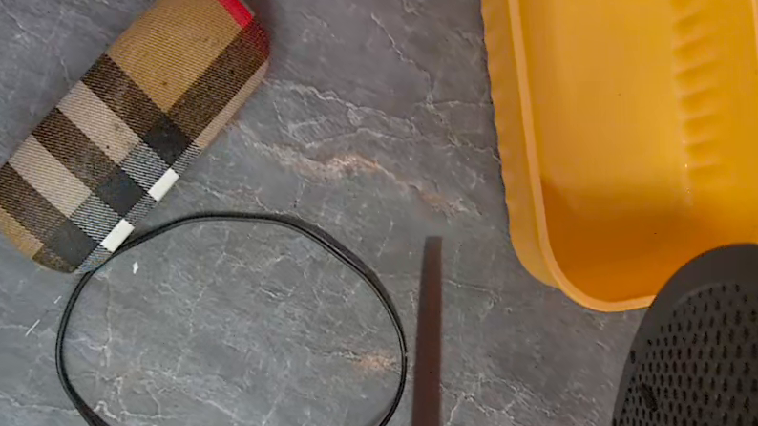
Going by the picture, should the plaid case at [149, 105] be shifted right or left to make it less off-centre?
right
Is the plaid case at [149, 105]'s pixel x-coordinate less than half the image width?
yes
